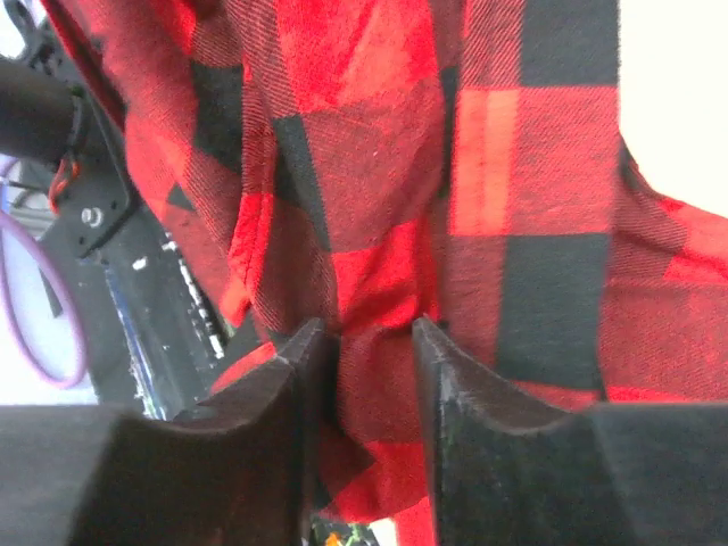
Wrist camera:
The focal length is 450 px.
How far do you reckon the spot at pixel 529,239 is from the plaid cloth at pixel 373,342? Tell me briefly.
Straight line: 5.4 cm.
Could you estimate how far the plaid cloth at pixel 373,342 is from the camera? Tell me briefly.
Estimated at 13.5 cm.
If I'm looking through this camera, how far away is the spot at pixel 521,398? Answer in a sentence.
It's about 8.1 cm away.
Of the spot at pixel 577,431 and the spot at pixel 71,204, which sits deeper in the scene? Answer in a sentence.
It would be the spot at pixel 71,204.
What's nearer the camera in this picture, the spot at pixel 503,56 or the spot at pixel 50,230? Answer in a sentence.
That's the spot at pixel 503,56.
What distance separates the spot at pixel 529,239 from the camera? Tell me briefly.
Looks like 12.2 cm.
